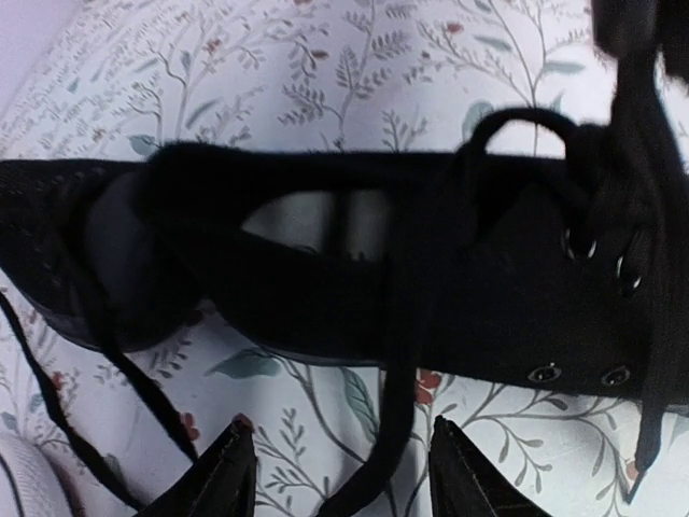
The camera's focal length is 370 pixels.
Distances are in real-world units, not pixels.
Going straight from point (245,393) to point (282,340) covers 4.9 cm.
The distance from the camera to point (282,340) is 9.6 cm.
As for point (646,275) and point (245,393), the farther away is point (245,393).
